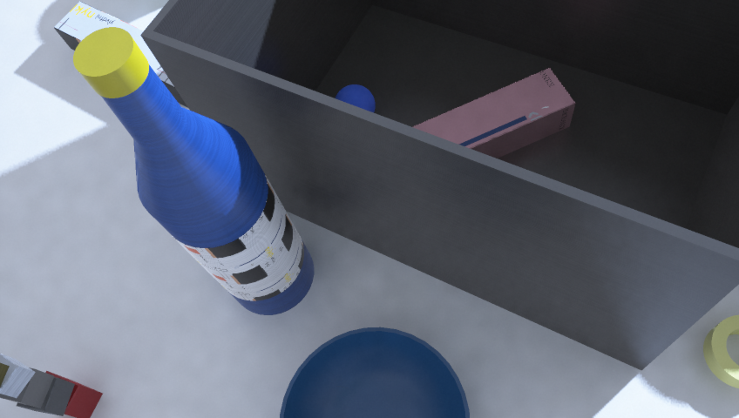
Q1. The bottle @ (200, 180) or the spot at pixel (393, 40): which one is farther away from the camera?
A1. The spot at pixel (393, 40).

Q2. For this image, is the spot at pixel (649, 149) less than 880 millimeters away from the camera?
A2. Yes.

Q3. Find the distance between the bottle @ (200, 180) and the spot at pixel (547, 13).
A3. 370 millimeters.

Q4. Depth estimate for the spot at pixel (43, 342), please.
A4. 570 millimeters.

